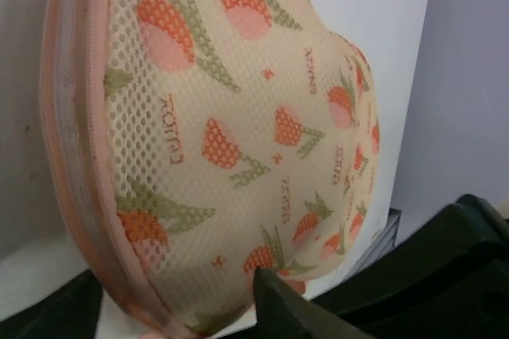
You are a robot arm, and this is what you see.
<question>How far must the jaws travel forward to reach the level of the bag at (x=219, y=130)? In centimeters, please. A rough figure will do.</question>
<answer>3</answer>
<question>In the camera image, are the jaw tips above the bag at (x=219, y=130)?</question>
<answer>no</answer>
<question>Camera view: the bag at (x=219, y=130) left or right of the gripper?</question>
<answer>right</answer>
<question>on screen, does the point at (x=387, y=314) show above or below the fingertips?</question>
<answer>below</answer>
